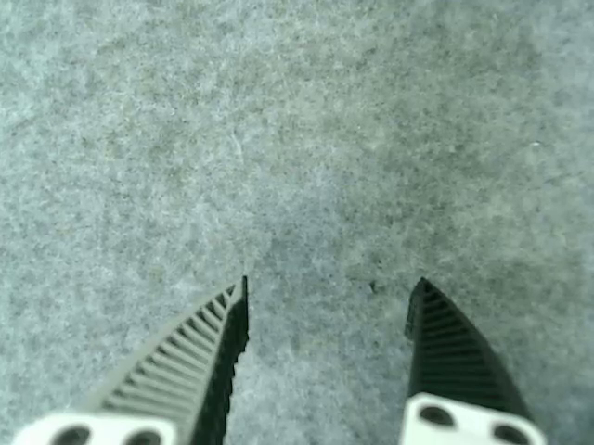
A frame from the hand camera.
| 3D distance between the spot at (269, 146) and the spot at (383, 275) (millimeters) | 61 |
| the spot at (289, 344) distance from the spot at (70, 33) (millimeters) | 140 |
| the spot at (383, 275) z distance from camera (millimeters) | 146 |
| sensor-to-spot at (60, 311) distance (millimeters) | 150 |
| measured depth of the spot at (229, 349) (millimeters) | 101 |
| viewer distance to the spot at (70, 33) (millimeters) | 157 |
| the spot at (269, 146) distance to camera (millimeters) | 150 |
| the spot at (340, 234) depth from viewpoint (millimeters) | 148 |
